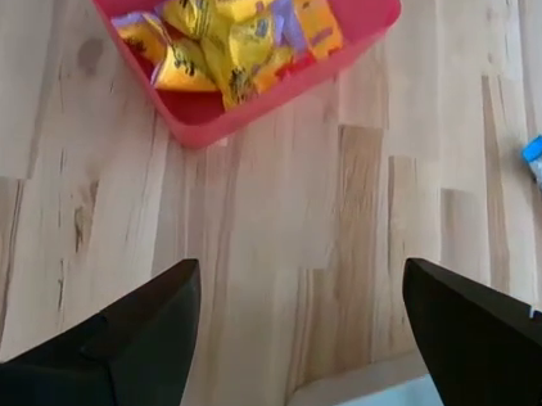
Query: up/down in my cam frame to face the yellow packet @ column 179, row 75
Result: Up, in the image.
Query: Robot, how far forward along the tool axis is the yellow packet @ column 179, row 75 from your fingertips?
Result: Close to 0.200 m.
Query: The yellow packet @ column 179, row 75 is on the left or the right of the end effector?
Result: Left, judging by the image.
